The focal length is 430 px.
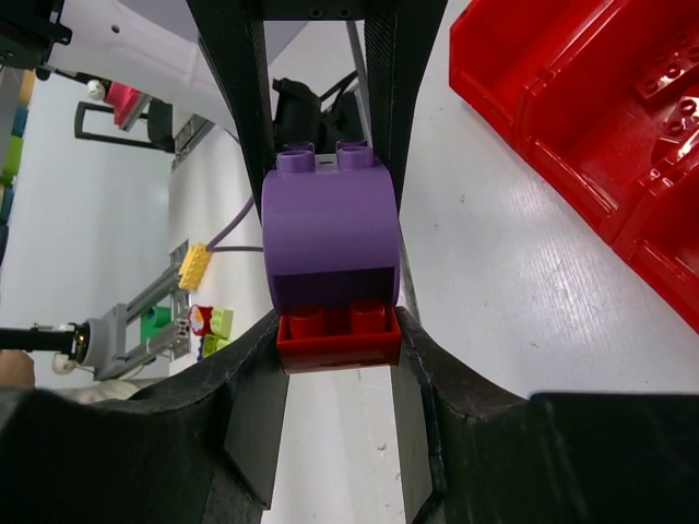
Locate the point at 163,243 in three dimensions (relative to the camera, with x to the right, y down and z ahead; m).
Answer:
(-1.090, -0.088, 2.389)

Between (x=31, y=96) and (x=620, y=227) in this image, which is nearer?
(x=620, y=227)

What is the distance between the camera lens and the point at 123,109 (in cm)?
126.8

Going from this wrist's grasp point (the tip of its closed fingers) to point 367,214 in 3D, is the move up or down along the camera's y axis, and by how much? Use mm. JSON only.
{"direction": "up", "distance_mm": 30}

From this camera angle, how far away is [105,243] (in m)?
2.19

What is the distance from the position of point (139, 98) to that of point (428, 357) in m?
1.43

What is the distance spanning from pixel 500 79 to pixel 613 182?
167 millimetres

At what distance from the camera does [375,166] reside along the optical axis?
121 millimetres

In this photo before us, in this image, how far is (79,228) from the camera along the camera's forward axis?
6.981 ft

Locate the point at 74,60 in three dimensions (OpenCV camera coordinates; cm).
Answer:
(-23.5, -16.5, 35.1)

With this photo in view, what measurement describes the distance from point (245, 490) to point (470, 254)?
37.3cm

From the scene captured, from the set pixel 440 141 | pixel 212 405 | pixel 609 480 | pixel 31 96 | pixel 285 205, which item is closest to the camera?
pixel 609 480

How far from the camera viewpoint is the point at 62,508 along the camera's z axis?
1.54 inches

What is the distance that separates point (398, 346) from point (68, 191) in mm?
2526

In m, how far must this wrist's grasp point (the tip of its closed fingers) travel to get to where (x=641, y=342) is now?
0.28

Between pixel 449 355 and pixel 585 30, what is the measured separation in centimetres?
31.4

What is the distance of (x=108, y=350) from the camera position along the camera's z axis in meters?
0.97

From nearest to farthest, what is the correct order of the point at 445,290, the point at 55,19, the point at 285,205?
1. the point at 285,205
2. the point at 55,19
3. the point at 445,290

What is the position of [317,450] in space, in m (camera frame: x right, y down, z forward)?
(-0.051, 0.238, 0.533)

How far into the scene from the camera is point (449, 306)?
43.4 cm

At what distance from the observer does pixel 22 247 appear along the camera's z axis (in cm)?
196.9

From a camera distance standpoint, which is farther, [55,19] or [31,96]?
[31,96]

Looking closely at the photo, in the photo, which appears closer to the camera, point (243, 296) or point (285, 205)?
point (285, 205)

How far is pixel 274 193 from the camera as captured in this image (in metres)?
0.11

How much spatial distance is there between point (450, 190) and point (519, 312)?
0.15 meters

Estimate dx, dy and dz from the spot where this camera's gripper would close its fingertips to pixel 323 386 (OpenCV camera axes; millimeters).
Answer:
(-38, 143, 395)

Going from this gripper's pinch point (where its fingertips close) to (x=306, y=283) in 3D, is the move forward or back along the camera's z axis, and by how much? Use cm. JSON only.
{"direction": "back", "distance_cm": 3.4}
